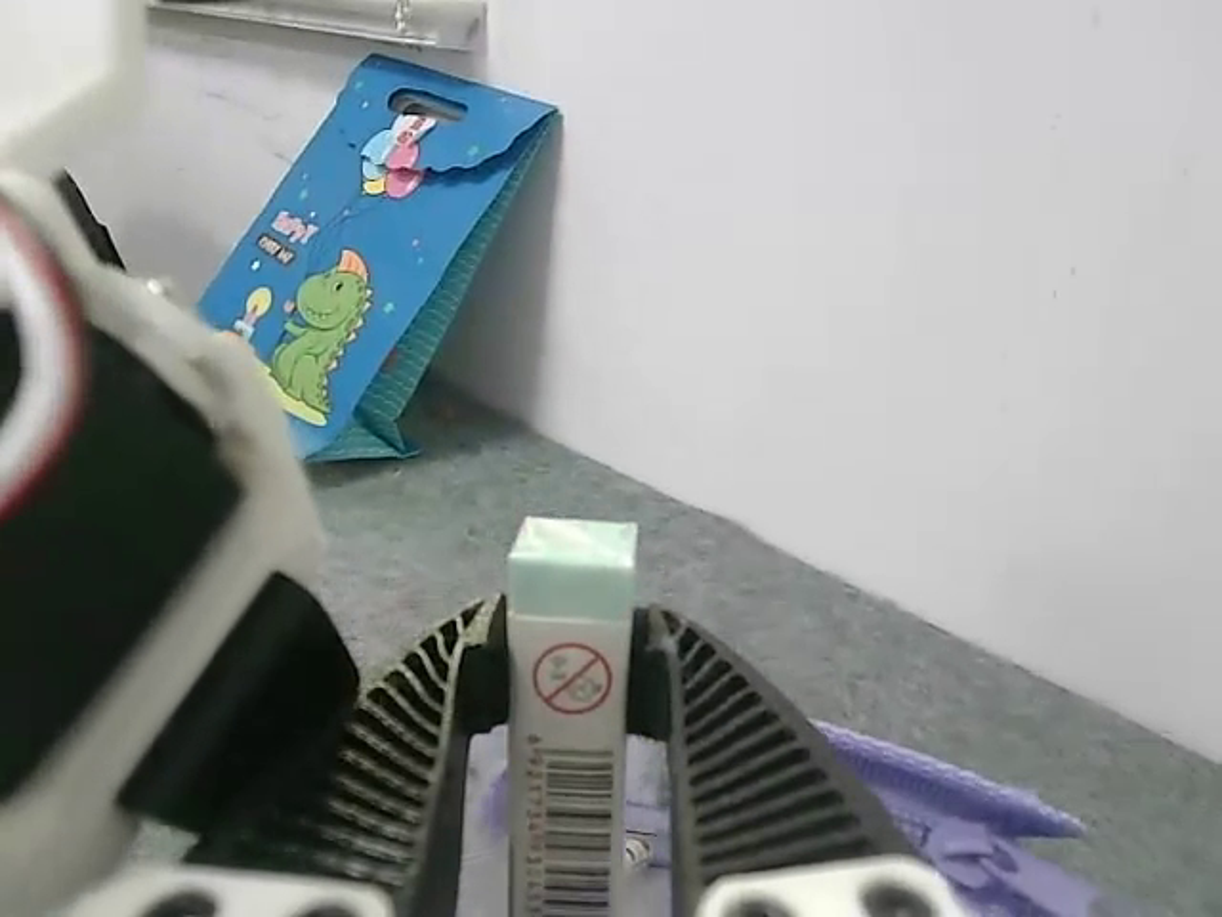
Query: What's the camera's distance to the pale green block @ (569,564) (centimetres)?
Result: 11.8
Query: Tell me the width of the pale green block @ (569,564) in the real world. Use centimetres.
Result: 1.7
